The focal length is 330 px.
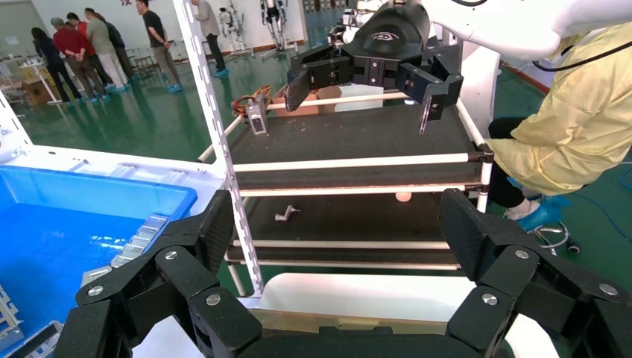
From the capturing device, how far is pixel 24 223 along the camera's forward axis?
0.53 m

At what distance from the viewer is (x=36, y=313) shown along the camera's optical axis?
15.67 inches

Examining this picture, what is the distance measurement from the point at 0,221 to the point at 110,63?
5640 mm

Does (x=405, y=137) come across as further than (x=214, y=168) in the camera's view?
Yes

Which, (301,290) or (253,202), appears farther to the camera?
(253,202)

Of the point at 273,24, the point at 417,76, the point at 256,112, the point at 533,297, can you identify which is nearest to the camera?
the point at 533,297

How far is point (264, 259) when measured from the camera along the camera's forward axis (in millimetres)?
1412

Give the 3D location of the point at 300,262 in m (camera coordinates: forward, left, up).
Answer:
(1.372, 0.068, -0.335)

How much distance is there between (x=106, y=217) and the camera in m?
0.55

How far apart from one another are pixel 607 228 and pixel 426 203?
150.2 centimetres

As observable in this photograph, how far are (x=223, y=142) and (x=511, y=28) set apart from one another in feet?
1.84

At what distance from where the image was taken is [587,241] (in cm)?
201.5

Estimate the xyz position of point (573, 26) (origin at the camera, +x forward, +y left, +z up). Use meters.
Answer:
(0.537, -0.429, 0.262)

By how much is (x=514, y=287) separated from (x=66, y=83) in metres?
6.59

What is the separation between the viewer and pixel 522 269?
96mm

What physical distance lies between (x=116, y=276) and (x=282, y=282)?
753mm

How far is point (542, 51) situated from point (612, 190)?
2694 millimetres

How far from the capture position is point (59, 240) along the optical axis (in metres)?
0.50

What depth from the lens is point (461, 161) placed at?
1.06m

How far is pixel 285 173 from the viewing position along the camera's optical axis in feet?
4.02

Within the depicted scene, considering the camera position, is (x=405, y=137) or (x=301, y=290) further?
(x=405, y=137)

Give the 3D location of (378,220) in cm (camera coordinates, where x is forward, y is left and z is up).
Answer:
(149.4, -28.3, -17.2)

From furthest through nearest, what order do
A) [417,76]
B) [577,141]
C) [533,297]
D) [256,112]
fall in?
[256,112], [577,141], [417,76], [533,297]
